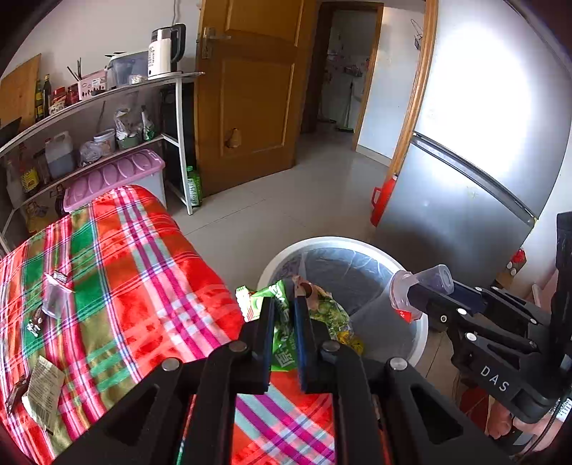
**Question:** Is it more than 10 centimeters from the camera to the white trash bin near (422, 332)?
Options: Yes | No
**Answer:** Yes

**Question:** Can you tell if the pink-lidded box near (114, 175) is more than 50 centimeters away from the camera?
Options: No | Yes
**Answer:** Yes

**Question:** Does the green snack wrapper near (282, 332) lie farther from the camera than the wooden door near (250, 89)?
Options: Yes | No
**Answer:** No

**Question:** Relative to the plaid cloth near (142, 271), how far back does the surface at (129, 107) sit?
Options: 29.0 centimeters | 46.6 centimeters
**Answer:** 46.6 centimeters

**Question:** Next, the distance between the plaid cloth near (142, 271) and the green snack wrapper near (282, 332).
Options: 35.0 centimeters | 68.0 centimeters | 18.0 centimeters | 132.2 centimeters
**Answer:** 18.0 centimeters

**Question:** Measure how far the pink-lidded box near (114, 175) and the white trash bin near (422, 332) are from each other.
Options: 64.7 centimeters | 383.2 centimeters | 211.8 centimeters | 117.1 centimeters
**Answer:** 117.1 centimeters

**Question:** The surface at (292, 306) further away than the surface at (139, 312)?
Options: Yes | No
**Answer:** No

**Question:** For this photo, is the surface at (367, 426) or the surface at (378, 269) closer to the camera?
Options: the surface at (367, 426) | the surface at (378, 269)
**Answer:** the surface at (367, 426)

